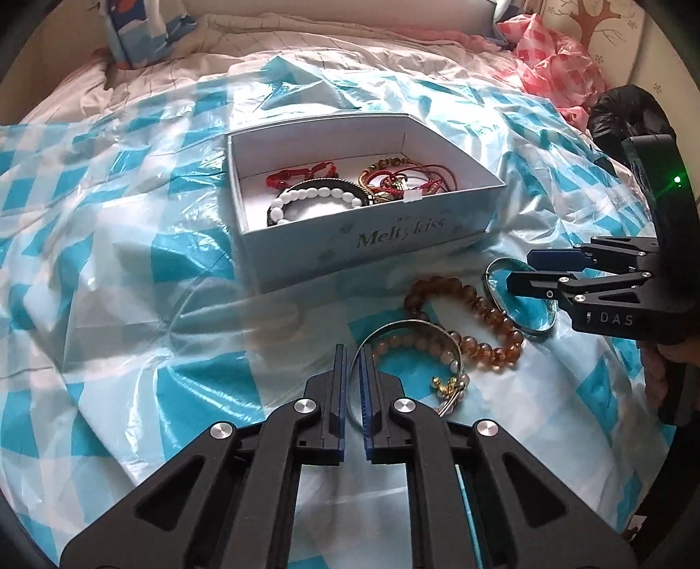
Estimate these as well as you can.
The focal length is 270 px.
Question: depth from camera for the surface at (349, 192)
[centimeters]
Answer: 20.2 cm

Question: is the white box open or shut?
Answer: it's open, with no lid on top.

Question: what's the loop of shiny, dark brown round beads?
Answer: a beaded bracelet

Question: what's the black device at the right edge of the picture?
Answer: a hand-held gripper

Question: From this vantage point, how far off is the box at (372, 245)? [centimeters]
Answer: 15.3 cm

